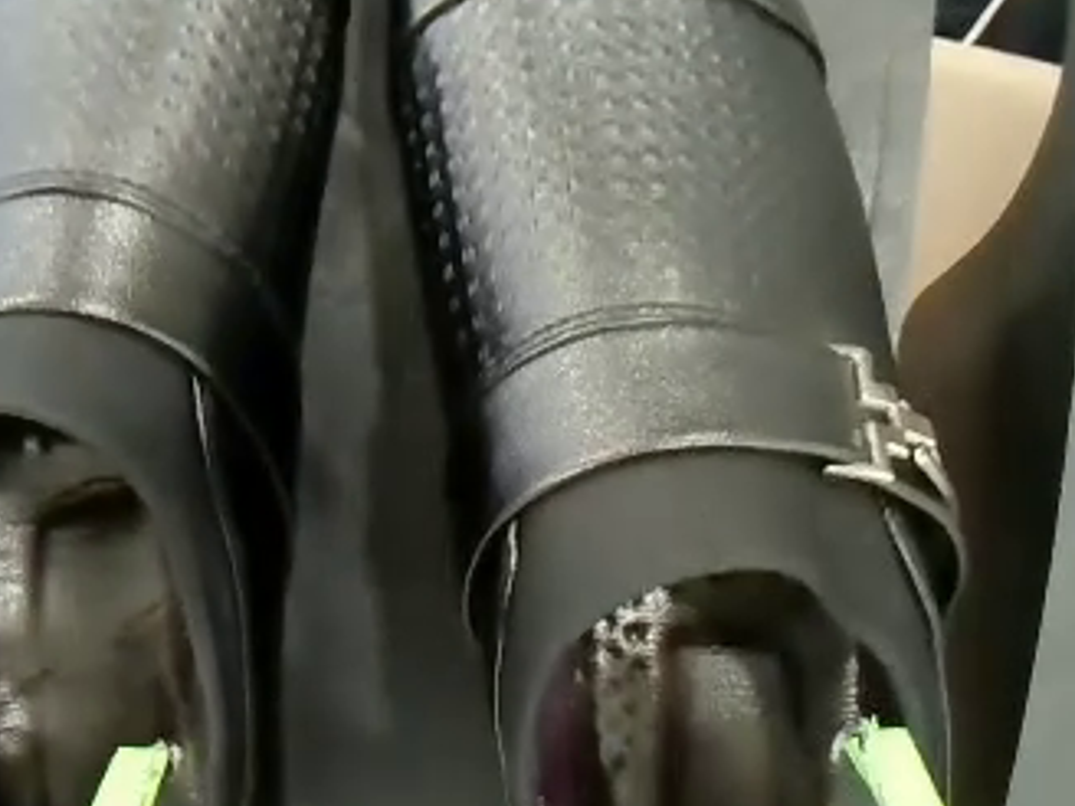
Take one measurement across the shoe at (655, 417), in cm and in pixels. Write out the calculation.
Actual span ≈ 6.8 cm
Edges: (451, 446), (886, 385)
Span in pixels = √((886 − 451)² + (446 − 385)²) = 439 px
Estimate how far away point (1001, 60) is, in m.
0.366
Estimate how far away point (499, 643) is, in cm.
16.8
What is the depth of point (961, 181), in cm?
35.3
